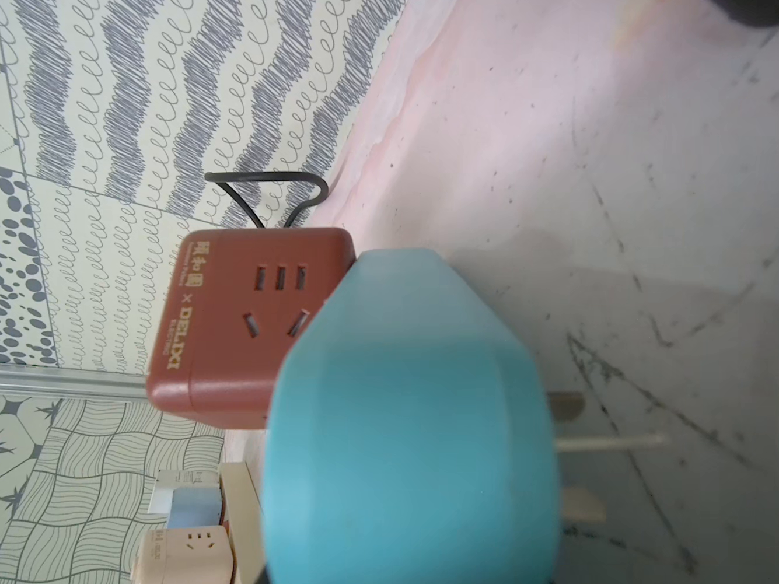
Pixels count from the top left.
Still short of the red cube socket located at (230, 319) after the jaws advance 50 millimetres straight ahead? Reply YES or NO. NO
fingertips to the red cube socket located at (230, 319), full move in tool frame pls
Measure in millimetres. left 49 millimetres, then up 26 millimetres, then forward 33 millimetres
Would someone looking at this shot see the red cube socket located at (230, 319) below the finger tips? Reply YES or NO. NO
